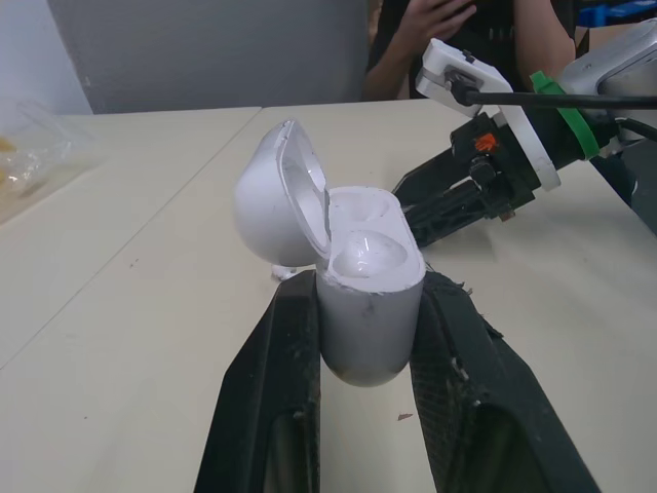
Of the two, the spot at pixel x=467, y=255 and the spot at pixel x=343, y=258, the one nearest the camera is the spot at pixel x=343, y=258.
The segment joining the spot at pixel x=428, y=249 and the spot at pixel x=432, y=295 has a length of 20.6cm.
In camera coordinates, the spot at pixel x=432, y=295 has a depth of 7.7cm.
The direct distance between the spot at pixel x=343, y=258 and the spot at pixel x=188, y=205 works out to 33.8cm.
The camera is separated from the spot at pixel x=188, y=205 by 38.3cm.
